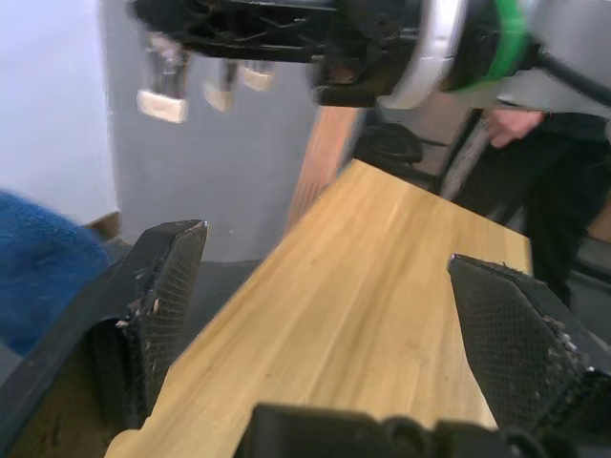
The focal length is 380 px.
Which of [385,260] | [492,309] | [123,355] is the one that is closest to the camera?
[123,355]

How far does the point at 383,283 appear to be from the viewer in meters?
0.429

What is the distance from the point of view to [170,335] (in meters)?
0.075

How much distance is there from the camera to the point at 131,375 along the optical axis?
0.204ft

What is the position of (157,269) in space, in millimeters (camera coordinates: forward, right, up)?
(68, -27, -7)

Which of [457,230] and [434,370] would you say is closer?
[434,370]

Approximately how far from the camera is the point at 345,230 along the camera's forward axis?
509 mm

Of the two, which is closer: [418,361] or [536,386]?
[536,386]

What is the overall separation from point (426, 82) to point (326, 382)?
0.268 m

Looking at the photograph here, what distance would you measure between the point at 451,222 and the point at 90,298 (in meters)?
0.540

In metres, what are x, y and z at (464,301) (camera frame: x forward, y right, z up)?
(0.095, 0.040, -0.018)

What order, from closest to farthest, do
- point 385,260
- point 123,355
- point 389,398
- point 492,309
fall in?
point 123,355 → point 492,309 → point 389,398 → point 385,260

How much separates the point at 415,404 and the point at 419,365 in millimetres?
38

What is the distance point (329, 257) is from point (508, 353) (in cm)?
38.2

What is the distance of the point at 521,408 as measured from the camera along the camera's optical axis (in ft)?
0.229

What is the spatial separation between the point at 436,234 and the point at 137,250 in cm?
49.4

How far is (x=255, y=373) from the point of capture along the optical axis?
1.081 ft

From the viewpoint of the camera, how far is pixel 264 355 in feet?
1.128

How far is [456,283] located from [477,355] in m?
0.020

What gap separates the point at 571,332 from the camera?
64 millimetres

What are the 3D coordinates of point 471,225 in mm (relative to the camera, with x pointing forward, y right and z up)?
(540, 235, 5)

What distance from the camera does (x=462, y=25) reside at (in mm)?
138

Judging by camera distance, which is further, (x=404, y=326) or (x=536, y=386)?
(x=404, y=326)
